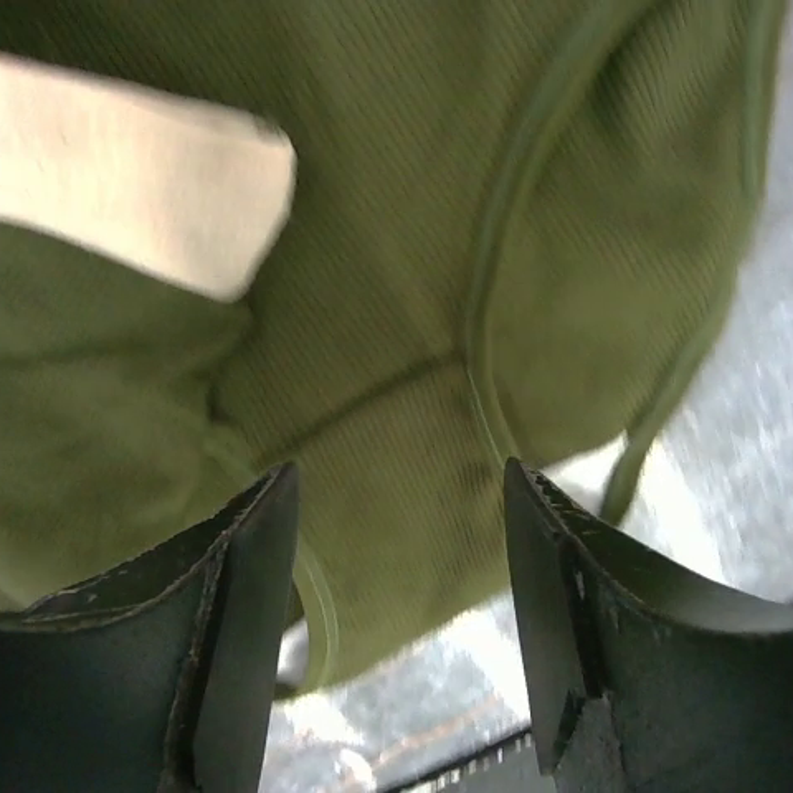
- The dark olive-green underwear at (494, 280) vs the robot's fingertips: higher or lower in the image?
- Higher.
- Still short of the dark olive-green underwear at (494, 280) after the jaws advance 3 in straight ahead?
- Nope.
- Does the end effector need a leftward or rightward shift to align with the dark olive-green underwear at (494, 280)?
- Right.
